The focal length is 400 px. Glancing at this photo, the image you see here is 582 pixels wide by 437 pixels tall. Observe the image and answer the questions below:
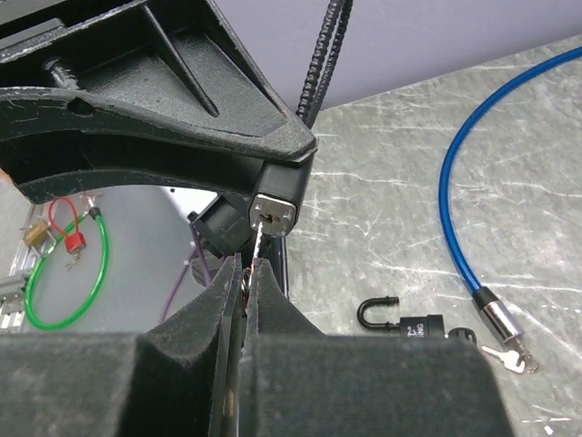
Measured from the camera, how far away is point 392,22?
61.2 centimetres

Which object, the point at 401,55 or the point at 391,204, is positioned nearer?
the point at 391,204

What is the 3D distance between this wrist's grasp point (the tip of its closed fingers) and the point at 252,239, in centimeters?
37.4

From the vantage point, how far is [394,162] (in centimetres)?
60.9

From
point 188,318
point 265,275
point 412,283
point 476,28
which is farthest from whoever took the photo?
point 476,28

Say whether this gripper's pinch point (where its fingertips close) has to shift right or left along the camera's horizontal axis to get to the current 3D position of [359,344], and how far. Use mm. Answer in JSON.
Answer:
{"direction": "right", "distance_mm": 22}

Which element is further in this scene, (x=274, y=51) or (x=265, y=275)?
(x=274, y=51)

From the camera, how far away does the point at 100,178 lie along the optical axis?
17.3 centimetres

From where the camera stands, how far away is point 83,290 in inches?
26.34

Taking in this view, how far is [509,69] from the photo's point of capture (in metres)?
0.628

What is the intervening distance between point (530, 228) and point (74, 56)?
52.4cm

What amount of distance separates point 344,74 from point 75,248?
58.2cm

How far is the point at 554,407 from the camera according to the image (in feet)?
1.331

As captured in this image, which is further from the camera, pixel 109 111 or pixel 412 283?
pixel 412 283

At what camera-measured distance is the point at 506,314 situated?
1.443 feet

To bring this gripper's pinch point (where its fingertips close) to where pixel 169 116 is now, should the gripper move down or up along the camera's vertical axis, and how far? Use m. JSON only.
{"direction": "up", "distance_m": 0.053}

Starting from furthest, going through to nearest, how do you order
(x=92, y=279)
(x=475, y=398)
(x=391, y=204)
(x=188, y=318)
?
(x=92, y=279) → (x=391, y=204) → (x=188, y=318) → (x=475, y=398)

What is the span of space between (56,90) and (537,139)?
59.9 centimetres

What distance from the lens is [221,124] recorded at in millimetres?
138

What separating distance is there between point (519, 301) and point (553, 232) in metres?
0.098

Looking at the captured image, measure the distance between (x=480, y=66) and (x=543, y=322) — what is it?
41.1 cm

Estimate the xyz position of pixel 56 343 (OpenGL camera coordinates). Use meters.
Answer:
(-0.020, -0.011, -0.032)

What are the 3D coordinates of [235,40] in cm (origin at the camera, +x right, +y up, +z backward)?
(-2.1, 6.7, -14.6)

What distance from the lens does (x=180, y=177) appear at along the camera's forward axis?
170 mm

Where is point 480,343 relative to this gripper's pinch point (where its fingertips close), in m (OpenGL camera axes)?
(0.226, -0.121, -0.304)

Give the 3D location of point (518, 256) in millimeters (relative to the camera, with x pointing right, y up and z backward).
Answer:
(270, -45, -487)

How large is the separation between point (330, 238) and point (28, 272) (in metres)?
0.590
